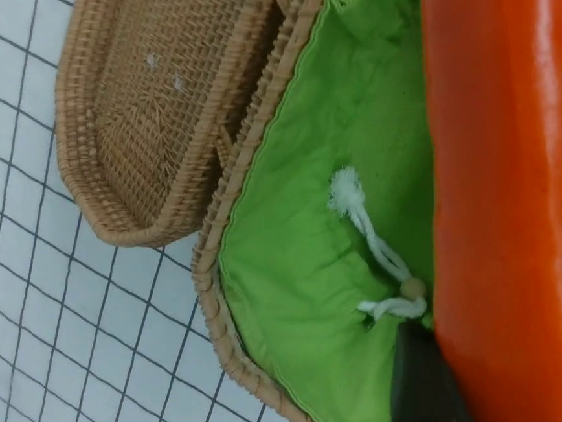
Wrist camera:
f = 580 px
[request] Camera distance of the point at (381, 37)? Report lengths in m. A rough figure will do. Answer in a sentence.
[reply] From where the picture was taken, the point at (381, 37) is about 0.28m away.
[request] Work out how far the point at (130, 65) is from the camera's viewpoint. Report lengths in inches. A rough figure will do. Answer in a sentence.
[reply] In this image, the depth of the point at (130, 65) is roughly 15in.
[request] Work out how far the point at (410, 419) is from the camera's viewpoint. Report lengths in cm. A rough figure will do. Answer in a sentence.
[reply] The distance from the camera to the point at (410, 419) is 8cm.
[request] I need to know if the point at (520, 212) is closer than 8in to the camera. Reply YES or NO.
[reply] YES
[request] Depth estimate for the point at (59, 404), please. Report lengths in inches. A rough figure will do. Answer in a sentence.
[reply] The distance from the camera to the point at (59, 404) is 22in.
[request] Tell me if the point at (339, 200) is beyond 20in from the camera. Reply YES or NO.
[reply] NO
